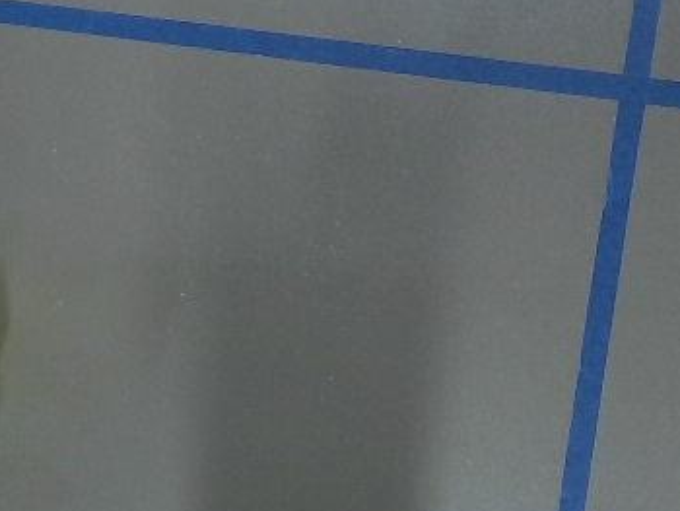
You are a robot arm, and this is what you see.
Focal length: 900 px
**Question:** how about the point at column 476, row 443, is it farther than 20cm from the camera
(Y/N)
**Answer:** Y

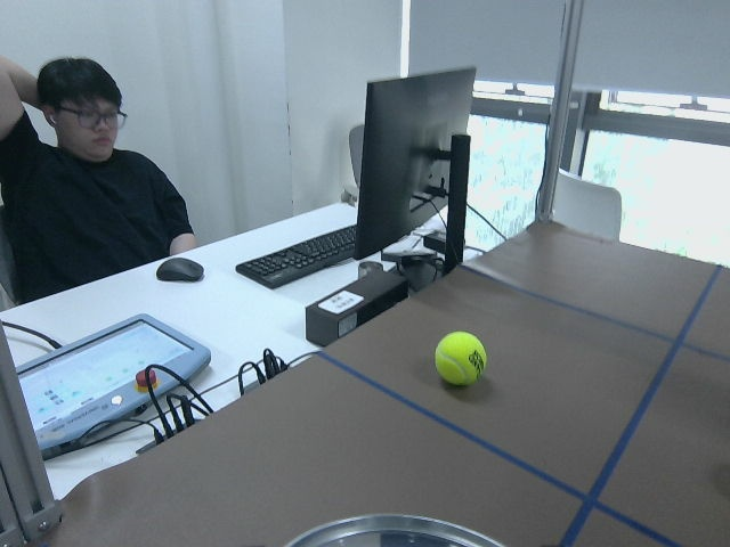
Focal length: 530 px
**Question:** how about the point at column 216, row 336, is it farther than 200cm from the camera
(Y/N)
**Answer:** N

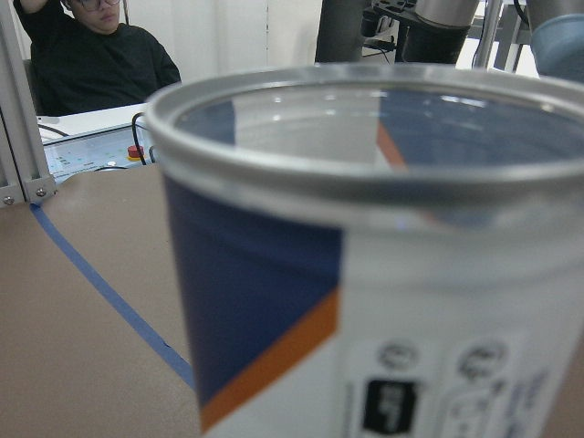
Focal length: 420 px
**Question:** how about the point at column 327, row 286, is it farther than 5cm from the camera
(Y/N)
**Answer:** Y

